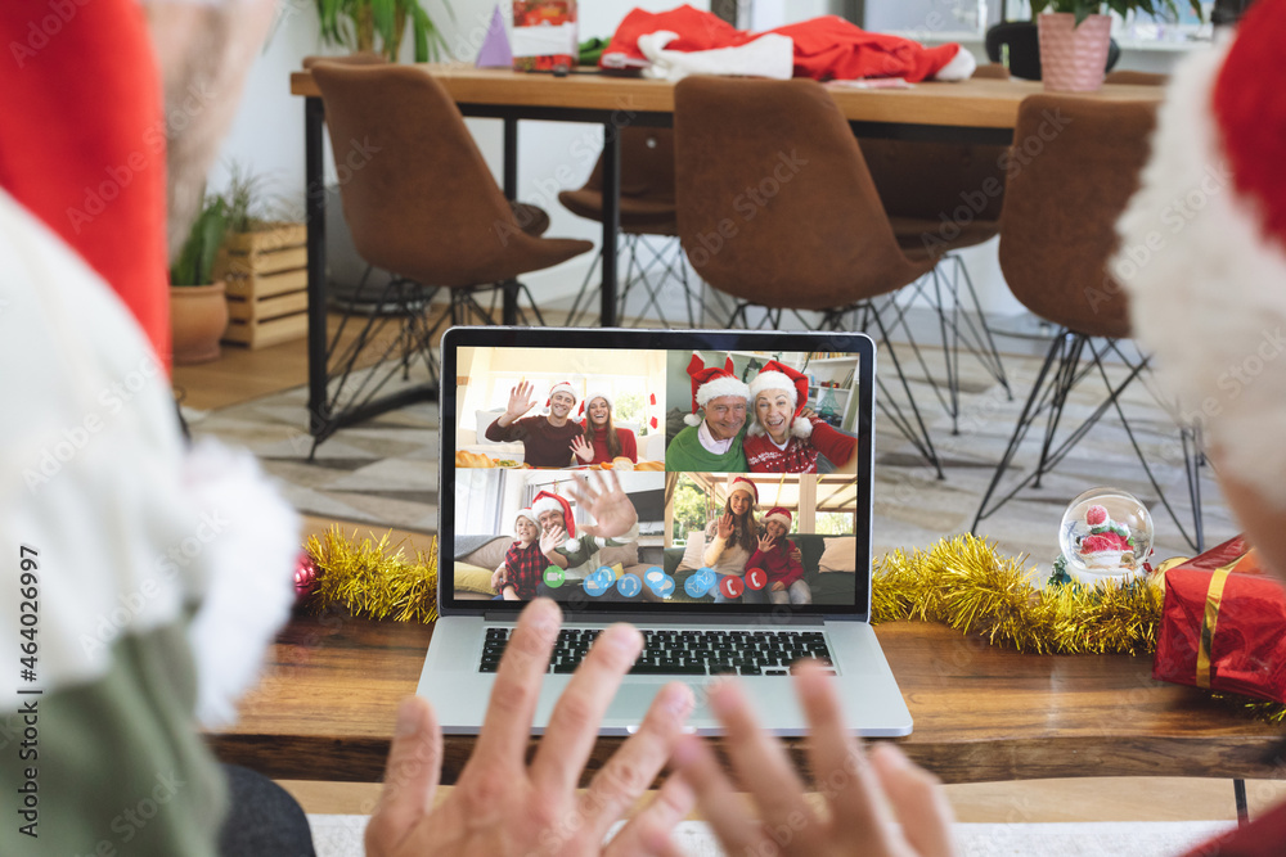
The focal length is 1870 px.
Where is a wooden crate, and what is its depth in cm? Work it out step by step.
Position in the image: (265, 285)
Endpoints: (261, 347), (269, 228)
Size in pixels = √((269 − 261)² + (347 − 228)²) = 119 px
Actual size ≈ 26.5 cm
Distance from the camera = focal length × actual size ÷ size in pixels = 1870 × 26.5 ÷ 119 = 416.4 cm
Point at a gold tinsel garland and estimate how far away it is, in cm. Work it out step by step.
Position in the image: (1012, 601)
Endpoints: (876, 576), (1154, 630)
Size in pixels = √((1154 − 876)² + (630 − 576)²) = 283 px
Actual size ≈ 24.9 cm
Distance from the camera = focal length × actual size ÷ size in pixels = 1870 × 24.9 ÷ 283 = 164.5 cm
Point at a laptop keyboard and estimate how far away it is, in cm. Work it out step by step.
Position in the image: (684, 652)
Endpoints: (484, 649), (828, 652)
Size in pixels = √((828 − 484)² + (652 − 649)²) = 344 px
Actual size ≈ 29.2 cm
Distance from the camera = focal length × actual size ÷ size in pixels = 1870 × 29.2 ÷ 344 = 158.7 cm
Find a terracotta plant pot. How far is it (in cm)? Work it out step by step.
Position in the image: (197, 321)
Endpoints: (192, 364), (202, 285)
Size in pixels = √((202 − 192)² + (364 − 285)²) = 80 px
Actual size ≈ 16.3 cm
Distance from the camera = focal length × actual size ÷ size in pixels = 1870 × 16.3 ÷ 80 = 381.0 cm
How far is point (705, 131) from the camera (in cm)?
281.1
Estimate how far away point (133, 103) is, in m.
1.058
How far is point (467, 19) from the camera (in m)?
4.796
